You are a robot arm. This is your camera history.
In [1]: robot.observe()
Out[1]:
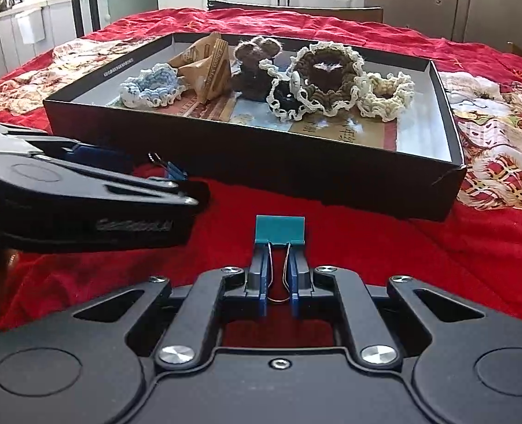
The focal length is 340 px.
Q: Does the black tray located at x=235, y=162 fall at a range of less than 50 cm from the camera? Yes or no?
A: yes
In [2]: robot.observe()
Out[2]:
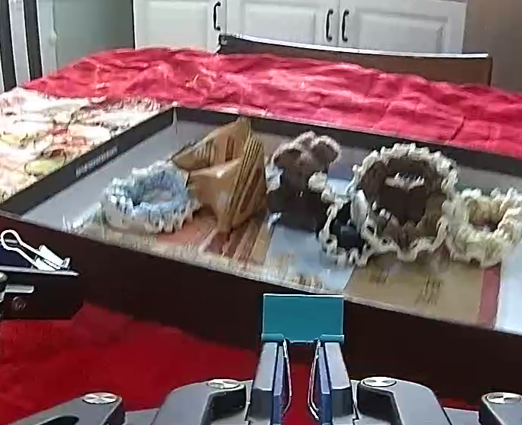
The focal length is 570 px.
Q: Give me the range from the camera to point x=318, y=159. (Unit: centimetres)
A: 35.6 cm
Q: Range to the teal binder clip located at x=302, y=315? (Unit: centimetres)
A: 16.0 cm
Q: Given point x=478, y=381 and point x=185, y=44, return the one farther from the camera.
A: point x=185, y=44
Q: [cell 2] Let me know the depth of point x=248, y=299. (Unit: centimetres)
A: 25.5 cm
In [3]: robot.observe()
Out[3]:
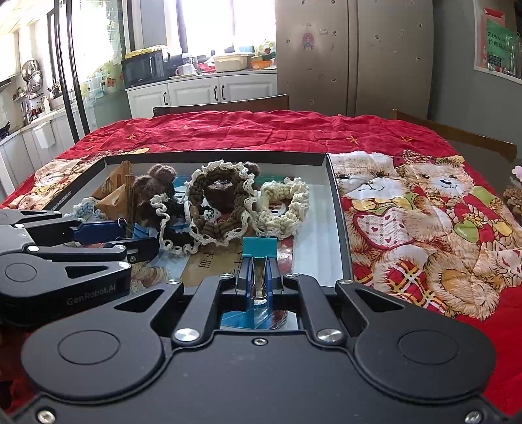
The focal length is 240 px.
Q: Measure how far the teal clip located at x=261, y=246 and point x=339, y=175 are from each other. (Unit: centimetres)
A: 17.5 cm
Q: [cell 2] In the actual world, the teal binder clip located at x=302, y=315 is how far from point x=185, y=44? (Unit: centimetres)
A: 218.3 cm
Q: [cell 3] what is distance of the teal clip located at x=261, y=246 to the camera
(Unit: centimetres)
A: 16.6 cm
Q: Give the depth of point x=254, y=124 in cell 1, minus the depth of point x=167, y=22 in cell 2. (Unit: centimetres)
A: -192.9 cm
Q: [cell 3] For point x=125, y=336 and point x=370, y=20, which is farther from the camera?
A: point x=370, y=20
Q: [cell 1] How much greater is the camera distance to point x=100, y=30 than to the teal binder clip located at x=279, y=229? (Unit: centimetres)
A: 43.0 cm
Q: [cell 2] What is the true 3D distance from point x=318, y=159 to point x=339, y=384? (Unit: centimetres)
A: 25.7 cm
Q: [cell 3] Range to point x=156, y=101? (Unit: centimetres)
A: 177.1 cm
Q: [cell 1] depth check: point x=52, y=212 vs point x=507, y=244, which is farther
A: point x=507, y=244
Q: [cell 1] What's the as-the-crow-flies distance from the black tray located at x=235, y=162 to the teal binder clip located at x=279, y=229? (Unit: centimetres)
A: 5.7 cm
